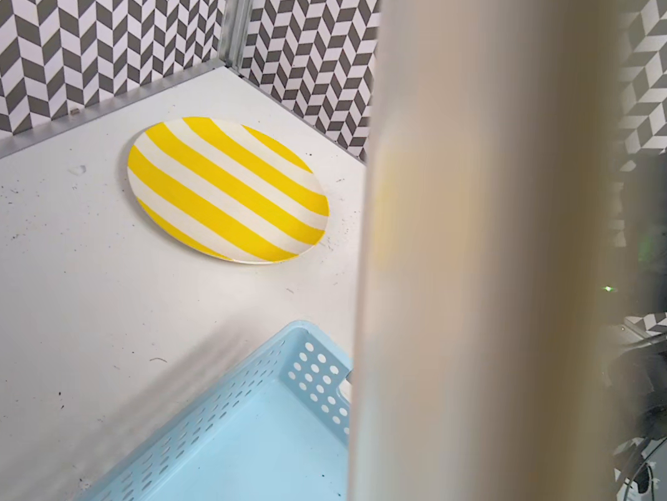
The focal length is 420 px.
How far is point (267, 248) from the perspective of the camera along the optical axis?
1.726 feet

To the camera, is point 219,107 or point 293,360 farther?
point 219,107

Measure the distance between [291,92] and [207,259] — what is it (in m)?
0.43

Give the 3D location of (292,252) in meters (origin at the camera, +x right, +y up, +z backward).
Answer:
(-0.051, -0.004, -0.539)

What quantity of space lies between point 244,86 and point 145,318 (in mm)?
464

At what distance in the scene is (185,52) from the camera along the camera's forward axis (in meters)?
0.68

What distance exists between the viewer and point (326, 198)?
0.64 m

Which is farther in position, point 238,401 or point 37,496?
point 238,401

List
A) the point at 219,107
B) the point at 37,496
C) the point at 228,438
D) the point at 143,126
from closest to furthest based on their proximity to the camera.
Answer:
the point at 37,496
the point at 228,438
the point at 143,126
the point at 219,107

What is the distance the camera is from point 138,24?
0.57 metres

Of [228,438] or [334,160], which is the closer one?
[228,438]

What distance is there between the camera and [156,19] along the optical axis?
59.8 cm

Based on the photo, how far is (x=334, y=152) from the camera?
0.73m

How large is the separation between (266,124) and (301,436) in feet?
1.58

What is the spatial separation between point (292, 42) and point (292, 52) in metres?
0.02

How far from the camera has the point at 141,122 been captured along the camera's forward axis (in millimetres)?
585

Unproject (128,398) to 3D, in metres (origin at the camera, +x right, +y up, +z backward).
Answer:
(-0.178, -0.122, -0.353)

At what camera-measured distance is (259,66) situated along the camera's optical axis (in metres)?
0.80

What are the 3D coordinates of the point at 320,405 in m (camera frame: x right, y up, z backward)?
(-0.012, -0.143, -0.400)

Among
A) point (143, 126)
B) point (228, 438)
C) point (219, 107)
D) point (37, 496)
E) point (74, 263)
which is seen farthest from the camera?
point (219, 107)

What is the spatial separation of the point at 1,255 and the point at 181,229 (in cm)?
17.1

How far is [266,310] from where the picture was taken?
0.47 metres

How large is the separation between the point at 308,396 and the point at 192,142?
37.9 cm
